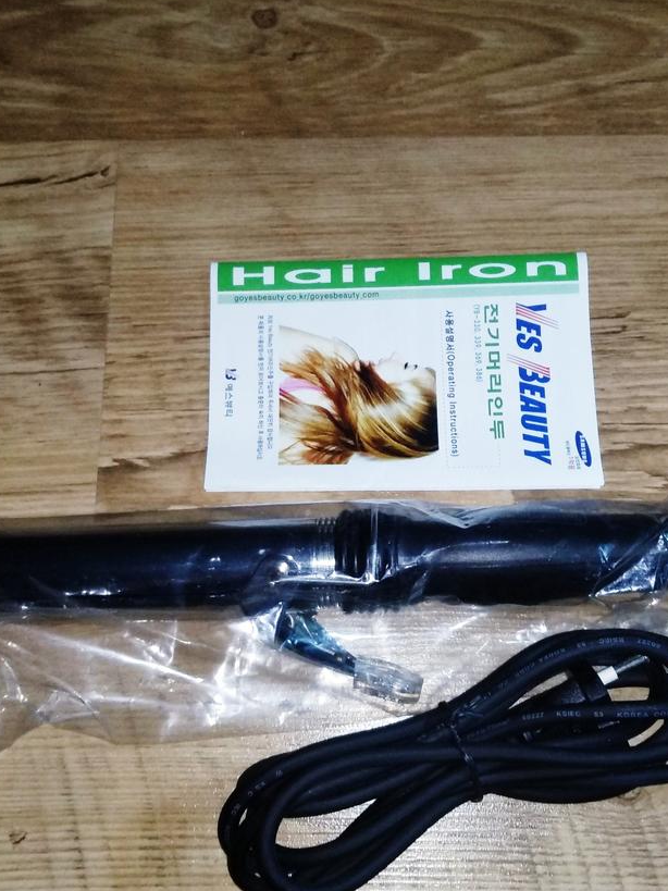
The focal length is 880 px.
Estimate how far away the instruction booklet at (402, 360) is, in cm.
37.1
